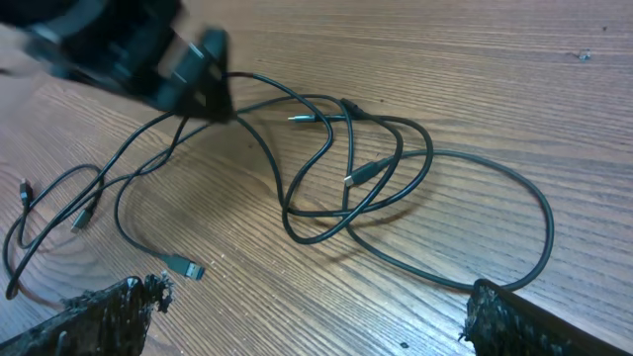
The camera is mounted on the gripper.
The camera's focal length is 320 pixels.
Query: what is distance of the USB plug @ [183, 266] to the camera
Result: about 29.6 cm
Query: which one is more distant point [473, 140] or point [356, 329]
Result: point [473, 140]
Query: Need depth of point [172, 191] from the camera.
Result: about 36.1 cm
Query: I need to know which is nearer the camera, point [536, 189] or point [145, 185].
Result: point [536, 189]
